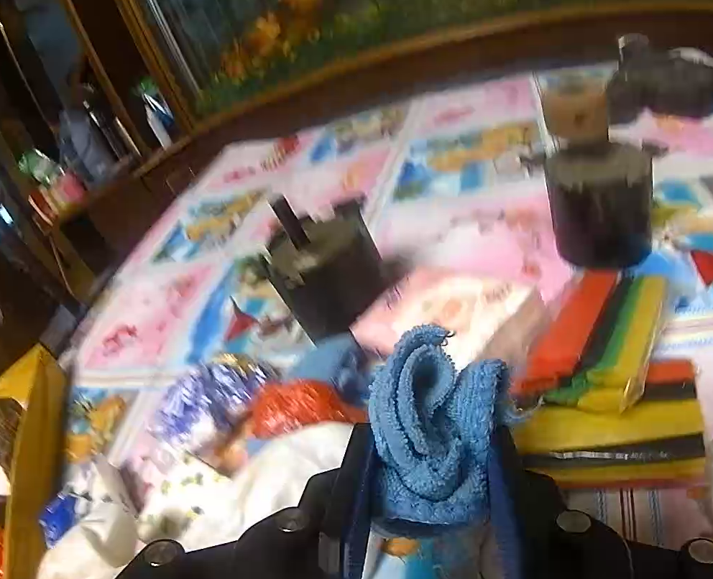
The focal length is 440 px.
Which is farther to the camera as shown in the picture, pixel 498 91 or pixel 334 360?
pixel 498 91

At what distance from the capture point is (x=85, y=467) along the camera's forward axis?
10.71 inches

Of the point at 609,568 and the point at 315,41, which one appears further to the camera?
the point at 315,41

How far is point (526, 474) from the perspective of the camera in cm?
8.7

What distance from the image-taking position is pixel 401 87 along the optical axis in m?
1.19

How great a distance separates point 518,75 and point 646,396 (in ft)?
1.67

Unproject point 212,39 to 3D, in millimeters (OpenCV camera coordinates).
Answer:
(-523, -856, 1288)

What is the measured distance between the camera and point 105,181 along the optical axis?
150.8cm

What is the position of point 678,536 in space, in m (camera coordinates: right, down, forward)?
(0.108, 0.085, 0.104)

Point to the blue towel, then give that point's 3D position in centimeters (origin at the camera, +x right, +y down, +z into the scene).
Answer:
[434, 436], at (1.9, 3.6, 10.3)

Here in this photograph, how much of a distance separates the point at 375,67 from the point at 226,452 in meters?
1.19

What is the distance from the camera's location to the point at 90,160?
1.48 metres

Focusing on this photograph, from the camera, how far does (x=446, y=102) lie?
1.673 ft

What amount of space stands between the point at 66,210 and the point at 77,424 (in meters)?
1.83

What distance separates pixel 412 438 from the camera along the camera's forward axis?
3.97 inches

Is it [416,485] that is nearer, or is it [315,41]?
[416,485]

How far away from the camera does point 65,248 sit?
187.7 cm

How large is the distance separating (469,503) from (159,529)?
0.15 metres
